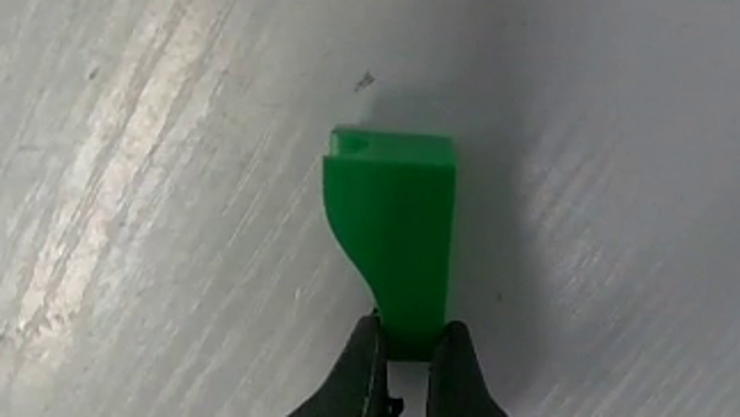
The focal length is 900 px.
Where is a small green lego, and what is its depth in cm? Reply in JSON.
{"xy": [395, 221], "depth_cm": 12.7}
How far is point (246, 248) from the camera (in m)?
0.145
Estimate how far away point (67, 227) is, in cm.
14.2
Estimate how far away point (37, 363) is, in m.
0.150
